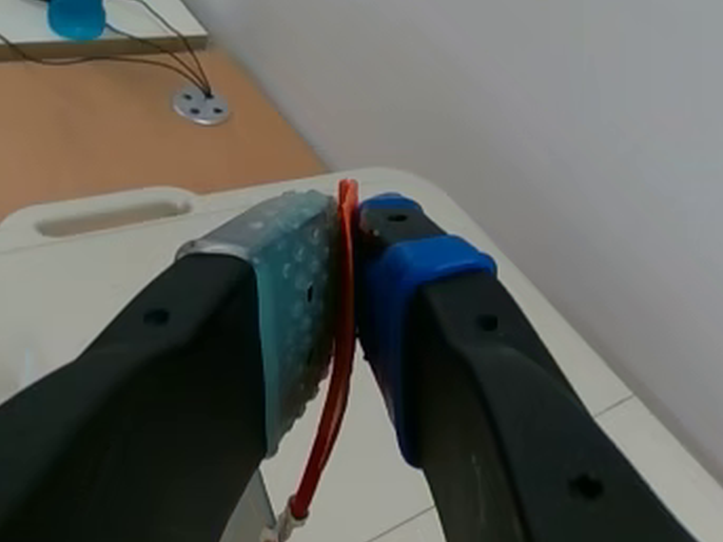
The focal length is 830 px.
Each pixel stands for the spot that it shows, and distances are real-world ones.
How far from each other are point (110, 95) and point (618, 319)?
2.125 ft

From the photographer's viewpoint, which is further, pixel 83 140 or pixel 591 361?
pixel 83 140

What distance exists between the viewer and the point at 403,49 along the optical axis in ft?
2.869

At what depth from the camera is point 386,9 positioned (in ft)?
2.886

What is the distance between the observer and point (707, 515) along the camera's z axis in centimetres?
53.3

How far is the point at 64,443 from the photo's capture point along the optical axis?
0.233 ft

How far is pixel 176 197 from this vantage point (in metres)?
0.596

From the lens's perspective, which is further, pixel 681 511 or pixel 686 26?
pixel 686 26

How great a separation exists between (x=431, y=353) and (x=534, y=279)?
73.6 centimetres

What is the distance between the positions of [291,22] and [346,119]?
15.0 cm

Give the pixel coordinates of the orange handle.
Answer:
(340, 340)

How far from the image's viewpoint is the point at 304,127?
1.048 metres

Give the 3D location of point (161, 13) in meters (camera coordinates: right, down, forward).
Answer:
(-0.277, -0.357, 1.140)

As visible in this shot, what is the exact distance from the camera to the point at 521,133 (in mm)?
779

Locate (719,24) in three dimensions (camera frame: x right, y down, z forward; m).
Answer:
(0.275, -0.189, 0.600)

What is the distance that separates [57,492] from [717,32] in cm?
64.4

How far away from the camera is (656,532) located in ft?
0.203

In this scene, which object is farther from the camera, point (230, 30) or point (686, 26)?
point (230, 30)
